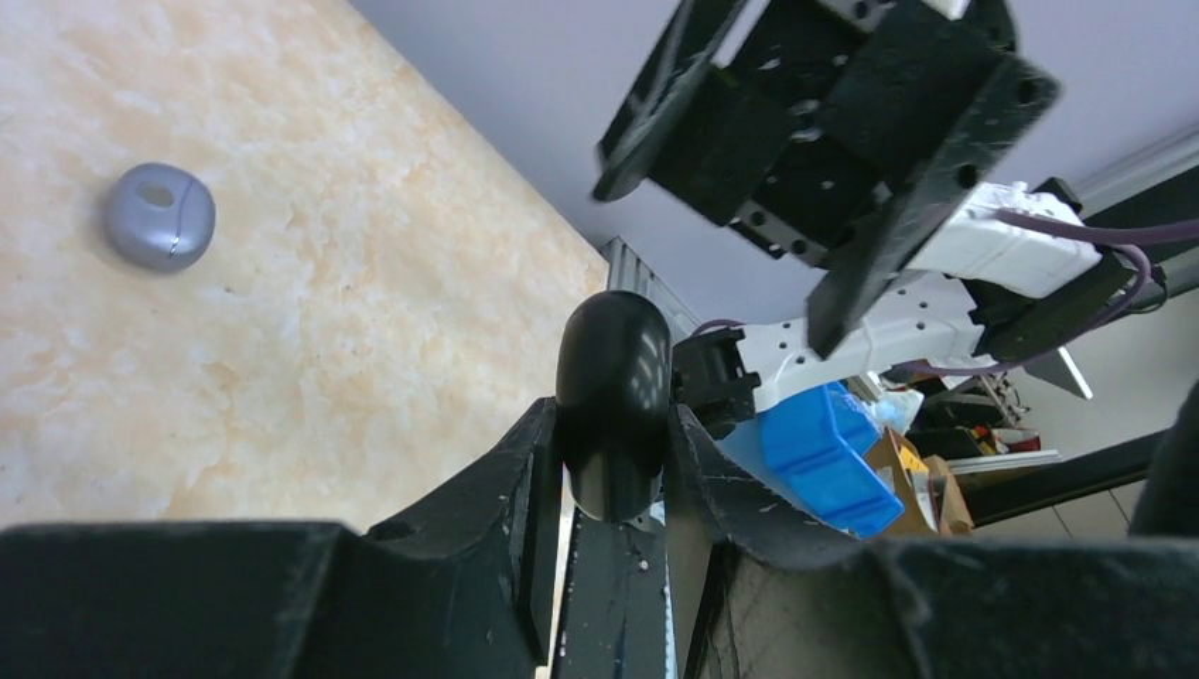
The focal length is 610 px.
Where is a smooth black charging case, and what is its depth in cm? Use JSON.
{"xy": [612, 371], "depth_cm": 11.9}
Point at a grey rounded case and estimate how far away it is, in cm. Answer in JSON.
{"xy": [159, 217], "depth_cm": 32.3}
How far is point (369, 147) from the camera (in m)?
0.526
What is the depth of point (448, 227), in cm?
56.0
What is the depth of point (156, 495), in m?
0.288
